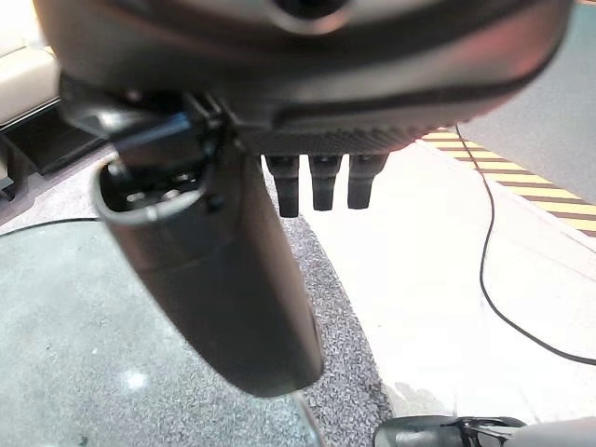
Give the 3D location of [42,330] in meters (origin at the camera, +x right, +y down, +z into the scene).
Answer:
(-0.547, 0.210, 0.599)

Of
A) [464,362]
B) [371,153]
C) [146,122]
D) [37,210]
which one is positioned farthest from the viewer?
[37,210]

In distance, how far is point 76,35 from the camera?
0.045 metres

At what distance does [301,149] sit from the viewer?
0.222 ft

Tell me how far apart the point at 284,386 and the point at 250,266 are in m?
0.046

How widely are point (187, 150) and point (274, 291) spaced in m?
0.044

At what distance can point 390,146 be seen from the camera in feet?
0.233

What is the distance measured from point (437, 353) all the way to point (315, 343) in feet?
1.712

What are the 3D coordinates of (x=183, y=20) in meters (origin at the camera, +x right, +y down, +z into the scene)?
(-0.018, -0.033, 0.044)

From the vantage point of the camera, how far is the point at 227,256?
0.206ft

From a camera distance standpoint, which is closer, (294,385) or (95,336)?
(294,385)

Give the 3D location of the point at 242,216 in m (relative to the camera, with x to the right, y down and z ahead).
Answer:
(-0.012, -0.004, 0.063)

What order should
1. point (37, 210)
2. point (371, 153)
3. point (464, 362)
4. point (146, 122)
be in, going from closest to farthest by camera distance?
point (146, 122)
point (371, 153)
point (464, 362)
point (37, 210)

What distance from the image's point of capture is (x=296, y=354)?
90 millimetres

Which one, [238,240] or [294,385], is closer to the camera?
[238,240]

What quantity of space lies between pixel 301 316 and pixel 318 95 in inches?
2.60

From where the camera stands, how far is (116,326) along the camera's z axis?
58.8 cm

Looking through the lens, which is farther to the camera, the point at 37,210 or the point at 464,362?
the point at 37,210

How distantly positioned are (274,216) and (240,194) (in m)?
0.016

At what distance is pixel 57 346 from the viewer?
1.890ft

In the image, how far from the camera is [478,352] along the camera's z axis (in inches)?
20.45

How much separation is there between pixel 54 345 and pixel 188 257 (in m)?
0.740

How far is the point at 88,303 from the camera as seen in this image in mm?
628
